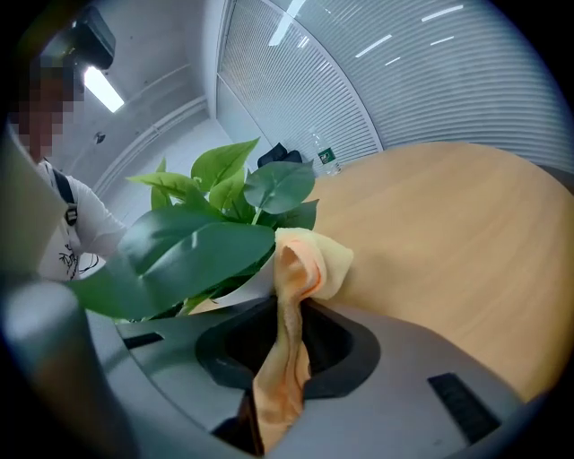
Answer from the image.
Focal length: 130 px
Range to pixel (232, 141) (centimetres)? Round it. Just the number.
210

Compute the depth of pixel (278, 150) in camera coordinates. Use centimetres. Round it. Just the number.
121

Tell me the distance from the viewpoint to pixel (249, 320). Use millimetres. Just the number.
70

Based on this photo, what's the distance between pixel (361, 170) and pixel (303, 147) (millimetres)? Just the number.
798

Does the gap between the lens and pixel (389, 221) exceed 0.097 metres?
Yes.

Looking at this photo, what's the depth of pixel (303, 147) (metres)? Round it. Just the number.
1.06

